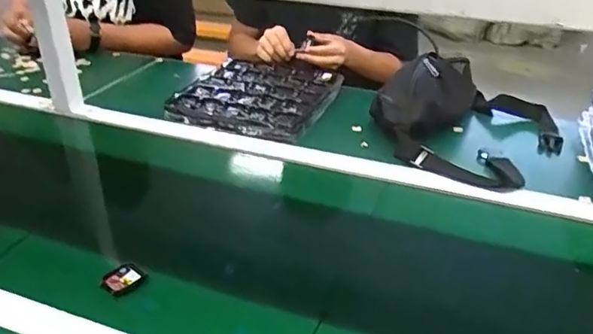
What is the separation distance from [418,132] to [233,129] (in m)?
0.317

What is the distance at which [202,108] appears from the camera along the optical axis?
101.6 centimetres

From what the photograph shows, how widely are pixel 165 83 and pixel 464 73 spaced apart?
2.158 feet

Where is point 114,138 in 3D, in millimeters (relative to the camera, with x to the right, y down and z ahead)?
(-434, -67, 1330)

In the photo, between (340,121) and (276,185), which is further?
(276,185)

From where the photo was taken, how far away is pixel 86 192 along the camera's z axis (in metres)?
1.206

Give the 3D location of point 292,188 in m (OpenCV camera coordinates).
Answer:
(-0.010, 0.051, 1.331)

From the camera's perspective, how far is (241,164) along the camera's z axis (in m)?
1.744

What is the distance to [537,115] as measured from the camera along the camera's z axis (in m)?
0.991

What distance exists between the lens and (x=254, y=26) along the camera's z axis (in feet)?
4.630

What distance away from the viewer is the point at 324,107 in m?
1.048

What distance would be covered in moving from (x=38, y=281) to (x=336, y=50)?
74.6 cm

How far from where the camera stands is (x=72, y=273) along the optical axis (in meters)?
0.923

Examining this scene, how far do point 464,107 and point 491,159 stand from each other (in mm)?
181

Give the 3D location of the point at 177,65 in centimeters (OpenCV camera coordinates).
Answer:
(-27.0, -23.1, 126.9)

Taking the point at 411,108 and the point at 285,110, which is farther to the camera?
the point at 285,110

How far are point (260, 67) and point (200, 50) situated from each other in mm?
523

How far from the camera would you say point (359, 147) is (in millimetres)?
949

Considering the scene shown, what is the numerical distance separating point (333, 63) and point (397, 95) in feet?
1.142

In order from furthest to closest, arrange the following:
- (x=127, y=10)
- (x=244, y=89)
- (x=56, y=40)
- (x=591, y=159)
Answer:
(x=127, y=10), (x=244, y=89), (x=56, y=40), (x=591, y=159)

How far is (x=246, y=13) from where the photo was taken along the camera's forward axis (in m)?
1.384

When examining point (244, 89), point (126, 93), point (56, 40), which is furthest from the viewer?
point (126, 93)

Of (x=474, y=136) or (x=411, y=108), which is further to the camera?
(x=474, y=136)
